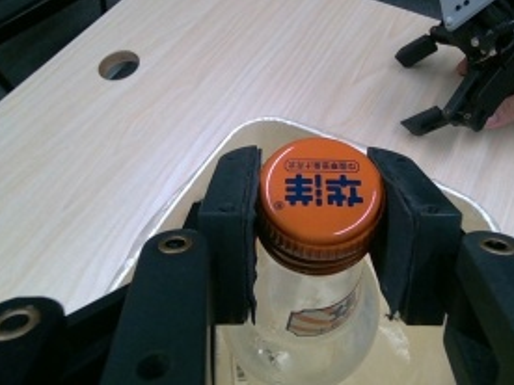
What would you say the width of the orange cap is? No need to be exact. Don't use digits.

Twenty-five millimetres

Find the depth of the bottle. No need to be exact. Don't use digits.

Eighty-two millimetres

